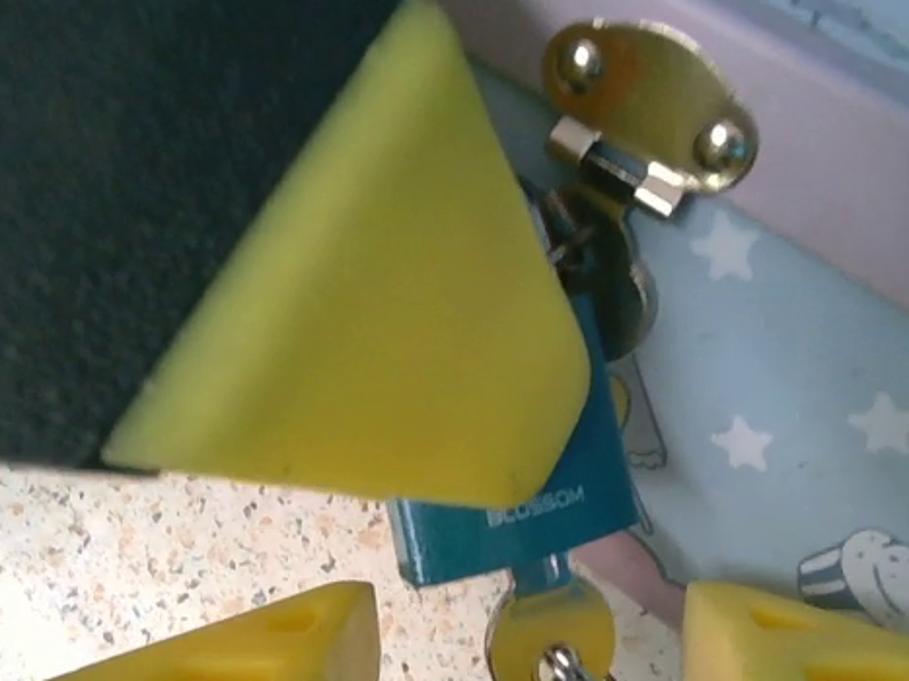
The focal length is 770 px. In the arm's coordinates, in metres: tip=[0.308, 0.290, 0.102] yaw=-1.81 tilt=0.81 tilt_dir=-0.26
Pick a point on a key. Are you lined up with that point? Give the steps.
Key: at (547, 656)
Going straight down, the gripper lands at: (530, 619)
Error right in the image ~ 0.002 m
Error up in the image ~ -0.004 m
Image right, in the arm's axes = (cos(yaw), sin(yaw)) = (cos(-1.81), sin(-1.81)) = (-0.237, -0.972)
Image up, in the arm's axes = (-sin(yaw), cos(yaw)) = (0.972, -0.237)
Move = error right * image right + error up * image up = 0.002 * (-0.237, -0.972) + (-0.004) * (0.972, -0.237) = (-0.004, -0.001) m
Target = tip + move = (0.308, 0.290) + (-0.004, -0.001) = (0.304, 0.289) m
Distance to move = sqrt((-0.004)**2 + (-0.001)**2) = 0.004 m
Lined up (within 0.02 m)? 0.004 < 0.02, so yes
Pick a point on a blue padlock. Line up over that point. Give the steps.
Blue padlock: at (512, 514)
Going straight down, the gripper lands at: (530, 619)
Error right in the image ~ -0.001 m
Error up in the image ~ 0.010 m
Image right, in the arm's axes = (cos(yaw), sin(yaw)) = (cos(-1.81), sin(-1.81)) = (-0.237, -0.972)
Image up, in the arm's axes = (-sin(yaw), cos(yaw)) = (0.972, -0.237)
Move = error right * image right + error up * image up = -0.001 * (-0.237, -0.972) + 0.010 * (0.972, -0.237) = (0.010, -0.001) m
Target = tip + move = (0.308, 0.290) + (0.010, -0.001) = (0.318, 0.289) m
Distance to move = sqrt(0.010**2 + (-0.001)**2) = 0.010 m
Lined up to begin with (within 0.02 m)? 0.010 < 0.02, so yes
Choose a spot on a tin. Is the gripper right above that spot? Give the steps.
Tin: at (906, 349)
Going straight down, the gripper lands at: (530, 619)
Error right in the image ~ 0.037 m
Error up in the image ~ 0.025 m
Image right, in the arm's axes = (cos(yaw), sin(yaw)) = (cos(-1.81), sin(-1.81)) = (-0.237, -0.972)
Image up, in the arm's axes = (-sin(yaw), cos(yaw)) = (0.972, -0.237)
Move = error right * image right + error up * image up = 0.037 * (-0.237, -0.972) + 0.025 * (0.972, -0.237) = (0.016, -0.042) m
Target = tip + move = (0.308, 0.290) + (0.016, -0.042) = (0.324, 0.248) m
Distance to move = sqrt(0.016**2 + (-0.042)**2) = 0.045 m
Lined up (within 0.02 m)? 0.045 >= 0.02, so no
